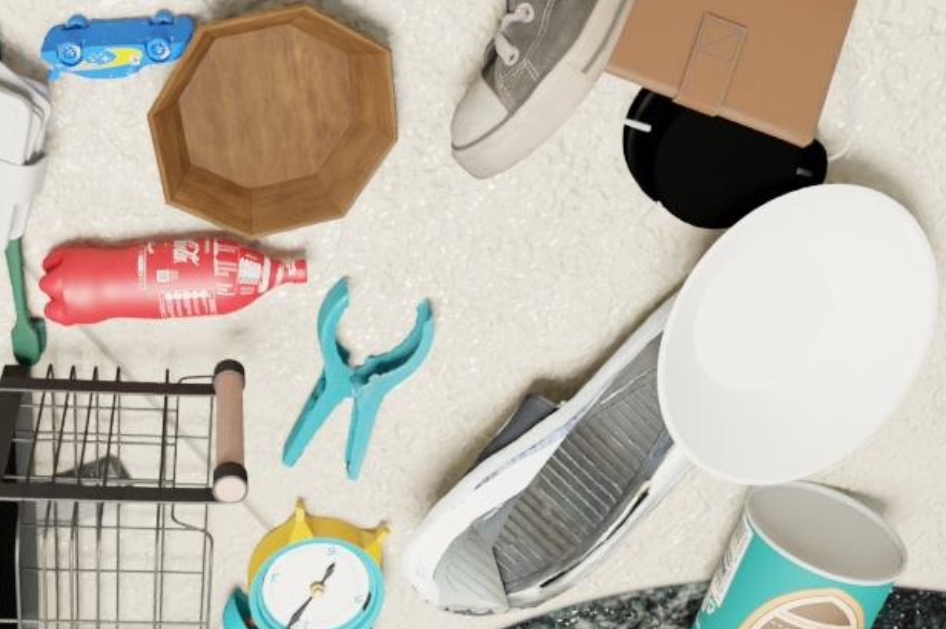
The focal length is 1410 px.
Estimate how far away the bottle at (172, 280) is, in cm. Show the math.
Edge pixels: (38, 285), (306, 266)
Actual span across the line of sight ≈ 14.4 cm
Apparent span = √((306 − 38)² + (285 − 266)²) = 269 px
Distance = focal length × actual span / apparent span = 1410 × 14.4 / 269 = 75.5 cm
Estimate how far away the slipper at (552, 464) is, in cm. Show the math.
Edge pixels: (675, 301), (403, 574)
Actual span across the line of sight ≈ 22.6 cm
Apparent span = √((675 − 403)² + (574 − 301)²) = 385 px
Distance = focal length × actual span / apparent span = 1410 × 22.6 / 385 = 82.8 cm
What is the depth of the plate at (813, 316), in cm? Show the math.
Edge pixels: (797, 191), (797, 480)
Actual span across the line of sight ≈ 15.9 cm
Apparent span = 480 − 191 = 289 px
Distance = focal length × actual span / apparent span = 1410 × 15.9 / 289 = 77.6 cm
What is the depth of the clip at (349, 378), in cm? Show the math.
Edge pixels: (342, 277), (294, 464)
Actual span across the line of sight ≈ 11.2 cm
Apparent span = √((342 − 294)² + (464 − 277)²) = 193 px
Distance = focal length × actual span / apparent span = 1410 × 11.2 / 193 = 81.8 cm
